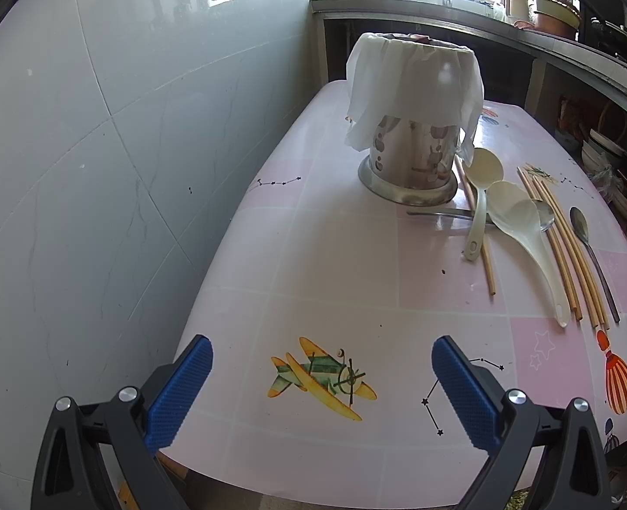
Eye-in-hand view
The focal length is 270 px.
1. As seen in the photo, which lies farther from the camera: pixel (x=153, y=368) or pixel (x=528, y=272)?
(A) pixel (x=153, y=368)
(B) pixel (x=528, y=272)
A
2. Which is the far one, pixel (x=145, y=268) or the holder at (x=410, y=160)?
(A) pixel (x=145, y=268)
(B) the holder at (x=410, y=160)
A
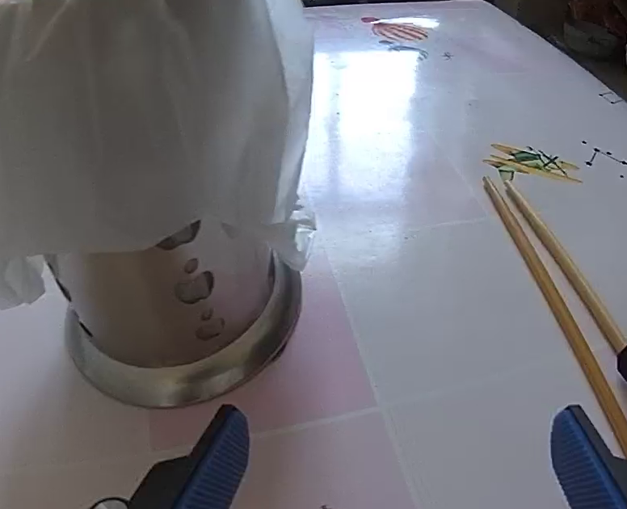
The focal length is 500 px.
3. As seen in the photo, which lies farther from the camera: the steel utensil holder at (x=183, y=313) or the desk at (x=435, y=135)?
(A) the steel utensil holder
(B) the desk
B
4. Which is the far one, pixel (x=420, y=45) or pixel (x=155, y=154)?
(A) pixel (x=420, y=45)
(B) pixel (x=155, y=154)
A
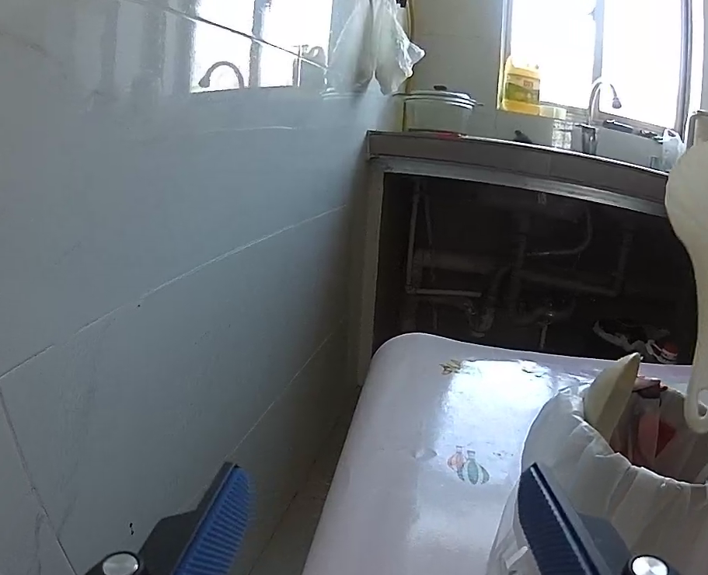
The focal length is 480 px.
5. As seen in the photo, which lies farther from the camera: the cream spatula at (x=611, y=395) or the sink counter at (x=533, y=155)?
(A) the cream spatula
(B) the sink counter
B
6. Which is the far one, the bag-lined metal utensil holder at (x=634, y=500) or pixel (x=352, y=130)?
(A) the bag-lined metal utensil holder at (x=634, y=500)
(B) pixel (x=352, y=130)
B
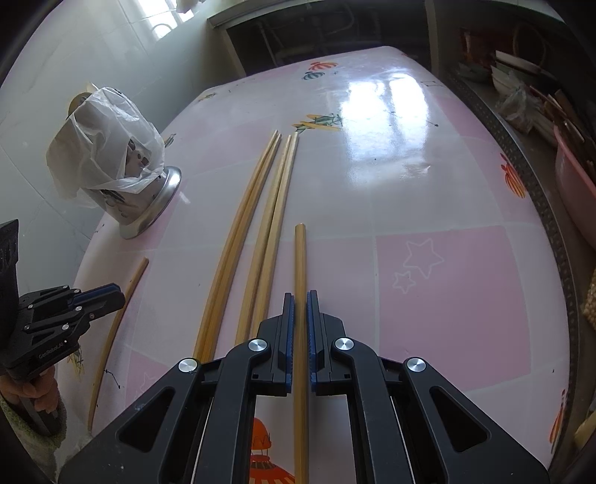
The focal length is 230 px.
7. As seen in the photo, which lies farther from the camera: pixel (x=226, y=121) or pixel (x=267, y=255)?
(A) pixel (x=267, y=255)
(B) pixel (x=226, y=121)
B
